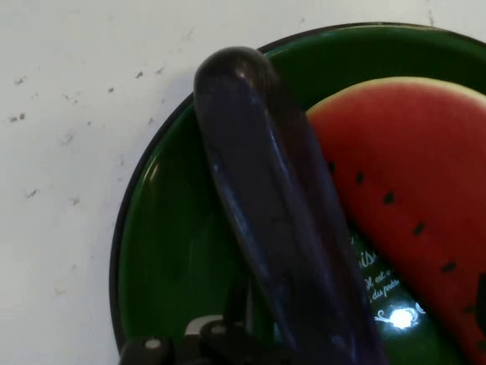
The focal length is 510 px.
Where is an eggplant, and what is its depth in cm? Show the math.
Position in the image: (269, 167)
Edge pixels: (236, 234), (337, 195)
Apparent size = √((337 - 236)² + (234 - 195)²) = 108 px
Real size ≈ 4.6 cm
Depth = focal length × real size / apparent size = 510 × 4.6 / 108 = 21.7 cm
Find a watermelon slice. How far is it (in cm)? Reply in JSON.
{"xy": [432, 163], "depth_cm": 20.9}
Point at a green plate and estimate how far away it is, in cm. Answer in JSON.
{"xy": [176, 263], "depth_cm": 23.6}
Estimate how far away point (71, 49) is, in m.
0.300
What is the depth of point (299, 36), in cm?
25.0
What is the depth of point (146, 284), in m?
0.225
